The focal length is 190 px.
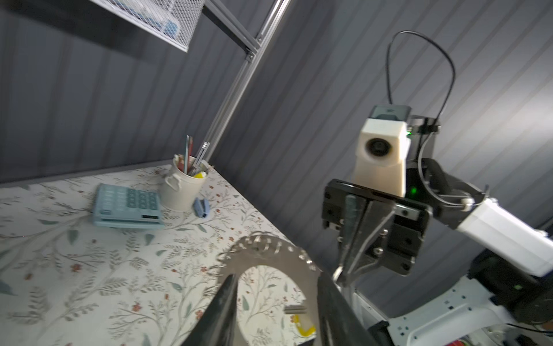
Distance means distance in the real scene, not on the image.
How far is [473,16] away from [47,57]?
94.3 centimetres

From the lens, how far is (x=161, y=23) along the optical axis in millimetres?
296

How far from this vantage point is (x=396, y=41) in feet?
1.902

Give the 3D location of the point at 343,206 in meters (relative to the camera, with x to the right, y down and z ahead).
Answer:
(0.074, 0.034, 0.216)

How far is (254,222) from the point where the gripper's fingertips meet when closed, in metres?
0.611

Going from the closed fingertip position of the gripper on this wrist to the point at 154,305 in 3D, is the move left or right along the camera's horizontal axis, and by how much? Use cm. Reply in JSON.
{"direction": "left", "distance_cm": 21.3}

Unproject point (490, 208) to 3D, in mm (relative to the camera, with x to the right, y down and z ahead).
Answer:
(301, 46, 272)

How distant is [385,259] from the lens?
7.88 inches

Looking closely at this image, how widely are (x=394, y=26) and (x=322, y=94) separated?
0.263 metres

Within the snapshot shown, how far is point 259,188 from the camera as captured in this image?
80.5 cm

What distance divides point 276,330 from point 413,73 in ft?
2.457

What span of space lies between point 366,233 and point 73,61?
51.7 centimetres

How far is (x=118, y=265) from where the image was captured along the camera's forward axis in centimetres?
35.2

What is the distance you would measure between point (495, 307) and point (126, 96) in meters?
0.822

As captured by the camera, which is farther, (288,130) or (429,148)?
(288,130)

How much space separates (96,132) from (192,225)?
0.970 feet

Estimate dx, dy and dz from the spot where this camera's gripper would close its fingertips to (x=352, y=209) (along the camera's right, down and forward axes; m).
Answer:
(0.075, -0.018, 0.096)

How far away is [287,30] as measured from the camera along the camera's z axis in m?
0.670

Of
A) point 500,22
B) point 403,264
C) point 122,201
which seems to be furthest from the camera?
point 500,22

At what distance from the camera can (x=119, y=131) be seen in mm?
484

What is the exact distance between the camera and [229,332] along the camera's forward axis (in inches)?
3.19

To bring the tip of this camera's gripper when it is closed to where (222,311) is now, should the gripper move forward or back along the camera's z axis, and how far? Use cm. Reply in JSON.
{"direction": "back", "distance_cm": 2.4}

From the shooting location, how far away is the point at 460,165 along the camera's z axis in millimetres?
579

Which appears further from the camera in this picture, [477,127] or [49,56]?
[477,127]

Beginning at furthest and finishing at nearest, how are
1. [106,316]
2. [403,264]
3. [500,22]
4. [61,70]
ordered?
[500,22] > [61,70] > [106,316] > [403,264]

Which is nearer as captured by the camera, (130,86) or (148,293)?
(148,293)

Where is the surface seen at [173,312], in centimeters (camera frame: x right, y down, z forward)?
(-18.5, 23.5, 34.8)
